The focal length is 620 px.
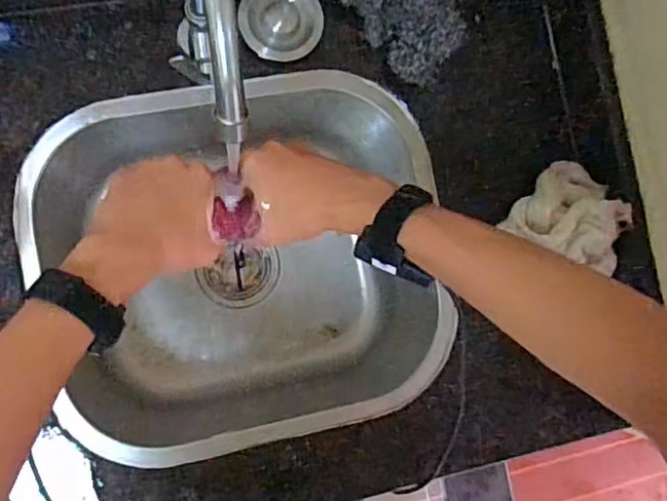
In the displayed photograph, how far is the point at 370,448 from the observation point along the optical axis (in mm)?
664

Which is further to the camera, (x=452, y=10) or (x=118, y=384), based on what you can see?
(x=118, y=384)

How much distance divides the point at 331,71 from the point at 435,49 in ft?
0.368

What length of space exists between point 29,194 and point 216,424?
397 millimetres

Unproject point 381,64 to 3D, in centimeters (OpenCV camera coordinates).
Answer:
(4.9, -19.3, 65.2)

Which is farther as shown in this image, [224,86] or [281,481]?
[281,481]

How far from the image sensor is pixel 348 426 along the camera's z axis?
2.154 ft

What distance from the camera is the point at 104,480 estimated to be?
0.588 meters

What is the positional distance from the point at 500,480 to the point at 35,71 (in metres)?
1.389

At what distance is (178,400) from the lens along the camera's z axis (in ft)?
2.682

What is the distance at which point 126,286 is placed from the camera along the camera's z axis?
414 mm

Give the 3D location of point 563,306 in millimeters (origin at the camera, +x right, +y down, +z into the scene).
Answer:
(148, 36, 409)

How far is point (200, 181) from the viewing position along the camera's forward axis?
0.473m

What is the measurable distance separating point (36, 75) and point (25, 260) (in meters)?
0.182

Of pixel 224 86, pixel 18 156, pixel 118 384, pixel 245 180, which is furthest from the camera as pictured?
pixel 118 384

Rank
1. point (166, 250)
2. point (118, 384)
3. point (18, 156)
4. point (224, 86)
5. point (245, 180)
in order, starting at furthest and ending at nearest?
point (118, 384) > point (18, 156) > point (245, 180) > point (166, 250) > point (224, 86)

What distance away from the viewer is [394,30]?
25.17 inches

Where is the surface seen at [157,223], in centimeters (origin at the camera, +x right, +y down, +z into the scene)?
(-12.6, -1.9, 44.0)

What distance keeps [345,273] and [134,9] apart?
0.409 metres

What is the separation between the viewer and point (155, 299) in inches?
31.86

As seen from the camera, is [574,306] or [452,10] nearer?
[574,306]

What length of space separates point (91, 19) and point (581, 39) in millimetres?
500

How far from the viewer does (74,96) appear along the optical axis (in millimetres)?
614
